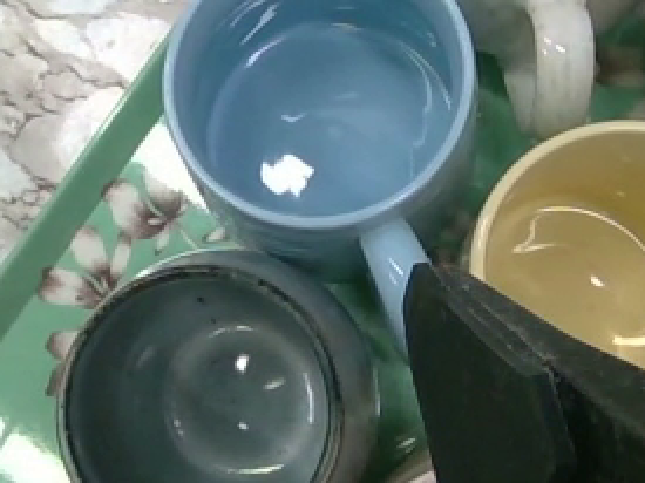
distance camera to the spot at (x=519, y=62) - 30.3 centimeters.
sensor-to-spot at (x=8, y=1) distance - 37.2 centimeters.
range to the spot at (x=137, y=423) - 30.8 centimeters.
